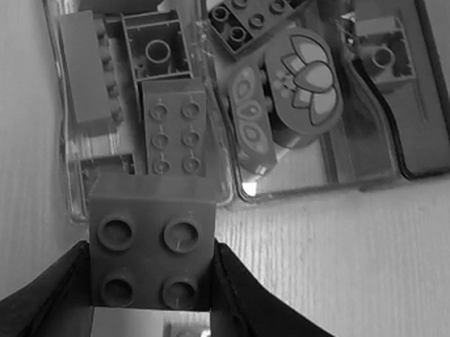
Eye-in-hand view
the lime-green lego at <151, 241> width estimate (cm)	3.0
